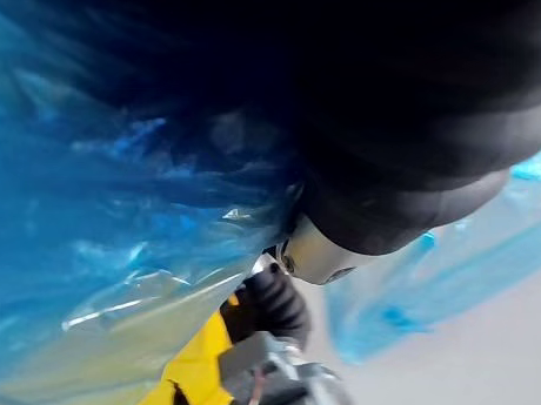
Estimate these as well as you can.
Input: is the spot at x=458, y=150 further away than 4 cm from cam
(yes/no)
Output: Yes
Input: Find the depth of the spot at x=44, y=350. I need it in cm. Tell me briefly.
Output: It's roughly 13.3 cm from the lens.
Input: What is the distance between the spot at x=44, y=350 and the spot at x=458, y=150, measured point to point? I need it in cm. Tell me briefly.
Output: Roughly 15.4 cm in a straight line.
